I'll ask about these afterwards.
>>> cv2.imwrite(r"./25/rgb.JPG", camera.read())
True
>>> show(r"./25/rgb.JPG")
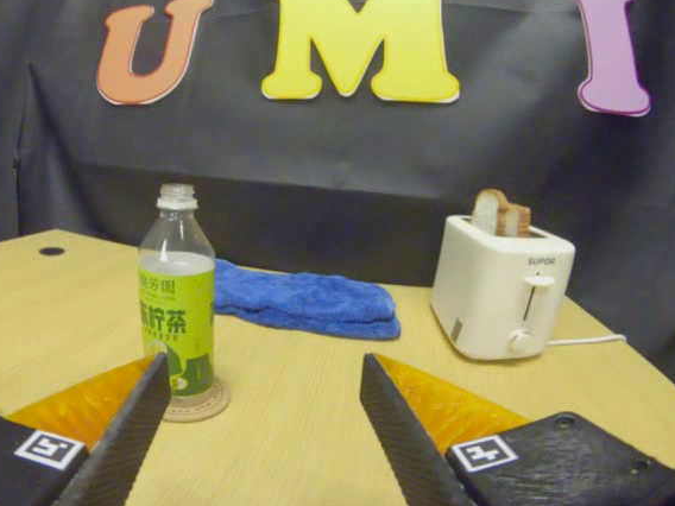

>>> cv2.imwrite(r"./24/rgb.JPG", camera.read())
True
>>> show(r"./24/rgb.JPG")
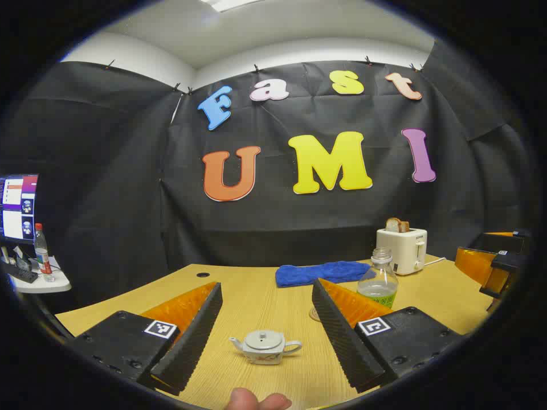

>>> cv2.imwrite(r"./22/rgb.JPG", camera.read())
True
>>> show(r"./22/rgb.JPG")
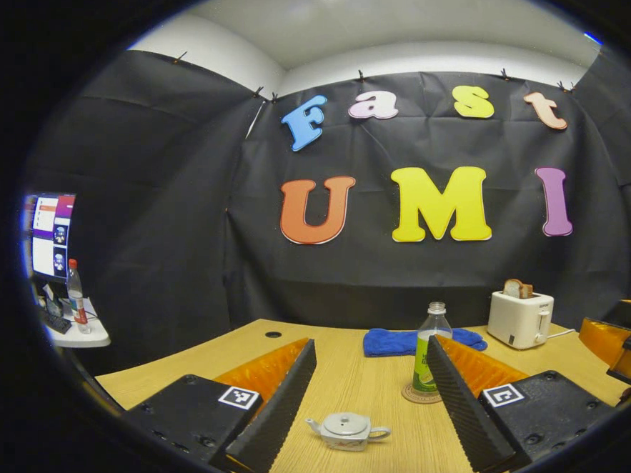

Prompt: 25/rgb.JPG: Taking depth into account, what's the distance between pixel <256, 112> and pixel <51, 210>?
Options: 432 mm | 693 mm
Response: 693 mm

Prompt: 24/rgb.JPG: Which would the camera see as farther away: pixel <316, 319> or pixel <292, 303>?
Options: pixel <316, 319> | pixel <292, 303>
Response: pixel <292, 303>

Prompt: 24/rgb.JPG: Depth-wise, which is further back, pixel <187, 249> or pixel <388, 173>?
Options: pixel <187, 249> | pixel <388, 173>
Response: pixel <187, 249>

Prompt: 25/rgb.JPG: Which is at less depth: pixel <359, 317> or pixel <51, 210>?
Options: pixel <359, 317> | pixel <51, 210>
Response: pixel <359, 317>

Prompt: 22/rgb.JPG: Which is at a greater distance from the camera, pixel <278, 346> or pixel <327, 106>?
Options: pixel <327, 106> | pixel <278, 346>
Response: pixel <327, 106>

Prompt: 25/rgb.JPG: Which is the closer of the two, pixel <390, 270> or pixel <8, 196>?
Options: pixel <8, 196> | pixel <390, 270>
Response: pixel <390, 270>

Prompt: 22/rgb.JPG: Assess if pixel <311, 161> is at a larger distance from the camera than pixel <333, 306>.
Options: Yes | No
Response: Yes

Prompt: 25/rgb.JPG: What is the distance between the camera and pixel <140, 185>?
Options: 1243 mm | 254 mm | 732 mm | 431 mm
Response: 732 mm

